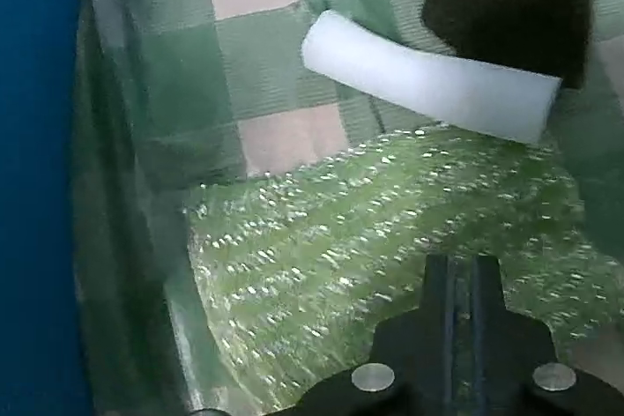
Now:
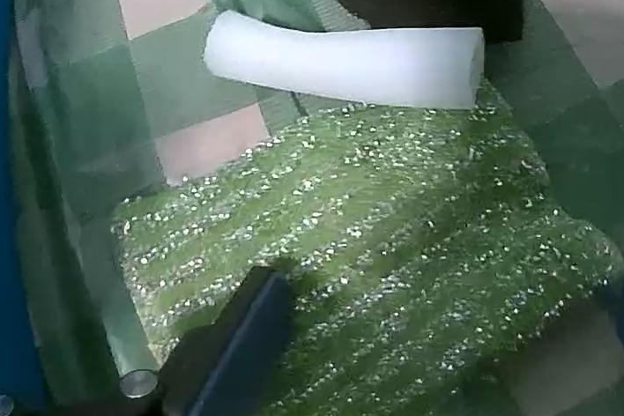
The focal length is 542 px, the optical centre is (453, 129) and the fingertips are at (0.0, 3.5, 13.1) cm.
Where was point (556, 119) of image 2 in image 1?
[594, 159]
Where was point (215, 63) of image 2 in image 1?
[312, 61]
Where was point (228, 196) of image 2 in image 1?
[307, 197]
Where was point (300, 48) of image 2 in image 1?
[397, 63]
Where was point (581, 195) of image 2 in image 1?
[607, 232]
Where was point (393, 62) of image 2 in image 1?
[478, 94]
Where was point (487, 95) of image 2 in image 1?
[547, 136]
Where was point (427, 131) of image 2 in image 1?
[493, 162]
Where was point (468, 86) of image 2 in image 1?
[538, 127]
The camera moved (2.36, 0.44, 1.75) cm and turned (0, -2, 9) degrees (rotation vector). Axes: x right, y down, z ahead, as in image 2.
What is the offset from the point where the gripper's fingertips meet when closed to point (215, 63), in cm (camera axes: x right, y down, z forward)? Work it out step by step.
Same point in image 1: (312, 61)
Lens distortion: too large to triangulate
Depth ≈ 12.7 cm
Right of the camera ≈ -6.0 cm
Down from the camera ≈ -1.7 cm
Offset = (right, down, depth) − fingertips = (-6.0, -1.7, 12.7) − (0.0, 3.5, 13.1) = (-6.0, -5.2, -0.4) cm
Would closing now pinch that exact spot? no
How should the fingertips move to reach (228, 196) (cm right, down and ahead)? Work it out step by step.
Same point in image 1: (307, 197)
Lens distortion: too large to triangulate
Depth ≈ 11.7 cm
Right of the camera ≈ -5.2 cm
Down from the camera ≈ 1.6 cm
Offset = (right, down, depth) − fingertips = (-5.2, 1.6, 11.7) − (0.0, 3.5, 13.1) = (-5.2, -1.9, -1.4) cm
Would closing now pinch that exact spot? no
